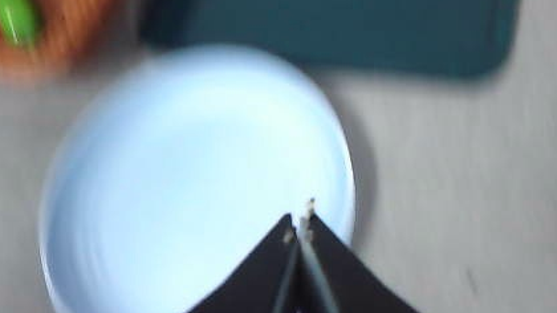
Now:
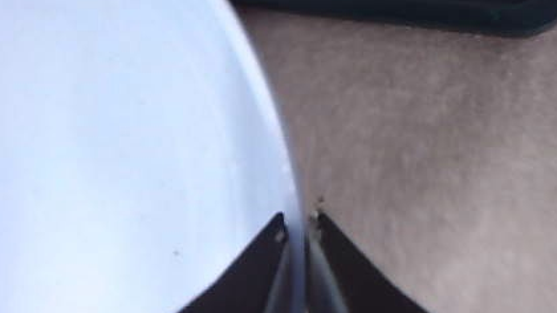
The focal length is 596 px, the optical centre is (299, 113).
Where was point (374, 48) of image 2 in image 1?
[373, 96]
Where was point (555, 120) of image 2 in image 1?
[494, 139]
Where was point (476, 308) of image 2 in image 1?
[444, 266]
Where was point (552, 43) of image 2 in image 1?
[490, 92]
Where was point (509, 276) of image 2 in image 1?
[467, 243]
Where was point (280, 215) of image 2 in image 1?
on the gripper
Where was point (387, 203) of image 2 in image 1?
[381, 196]
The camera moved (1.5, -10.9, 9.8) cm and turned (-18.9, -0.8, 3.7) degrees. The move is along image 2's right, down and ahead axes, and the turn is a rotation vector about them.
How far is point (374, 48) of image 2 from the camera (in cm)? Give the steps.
Same point in image 1: (373, 96)
Lens distortion: small
Without the rotation = (373, 96) rotated by (18.9, 0.8, -3.7) degrees = (379, -116)
Shift in y = -116 - 48 = -164 px
Pixels from centre = -116 - 113 = -229 px
Depth = (focal length · move down - pixels from centre · move ahead) / shift = (596 · (-10.9) - (-229) · 9.8) / (-164) = (-6496.4 - (-2244.2)) / (-164) = -4252.2 / (-164) = 25.9 cm
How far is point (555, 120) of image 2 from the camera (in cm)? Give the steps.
Same point in image 1: (494, 139)
Lens distortion: small
Without the rotation = (494, 139) rotated by (18.9, 0.8, -3.7) degrees = (507, -77)
Shift in y = -77 - 120 = -197 px
Pixels from centre = -77 - 113 = -190 px
Depth = (focal length · move down - pixels from centre · move ahead) / shift = (596 · (-10.9) - (-190) · 9.8) / (-197) = (-6496.4 - (-1862)) / (-197) = -4634.4 / (-197) = 23.5 cm
